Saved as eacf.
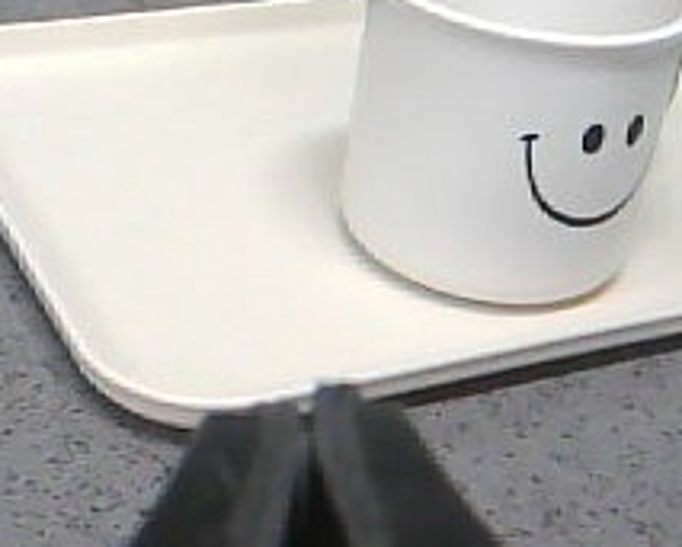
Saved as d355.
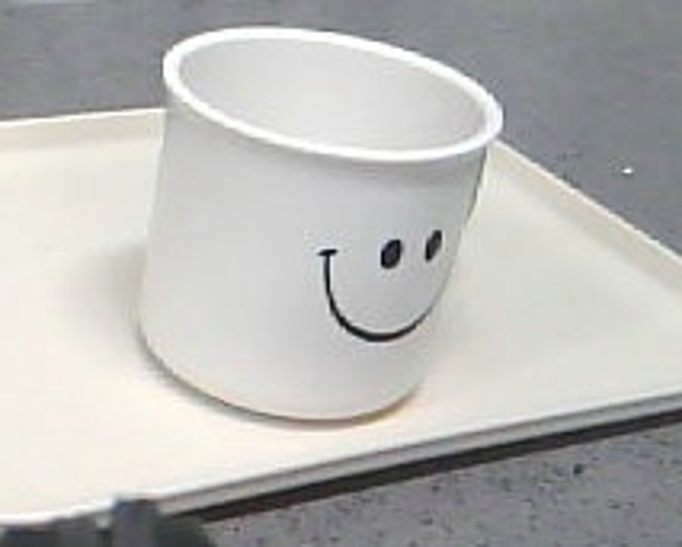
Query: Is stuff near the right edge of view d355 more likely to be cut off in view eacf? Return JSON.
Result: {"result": "yes"}
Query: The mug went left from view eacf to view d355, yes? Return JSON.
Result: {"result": "yes"}
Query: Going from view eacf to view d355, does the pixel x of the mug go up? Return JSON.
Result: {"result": "no"}
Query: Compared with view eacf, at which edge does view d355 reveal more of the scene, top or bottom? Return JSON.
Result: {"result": "top"}
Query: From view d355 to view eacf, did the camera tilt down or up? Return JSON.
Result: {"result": "down"}
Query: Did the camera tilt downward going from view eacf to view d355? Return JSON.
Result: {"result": "no"}
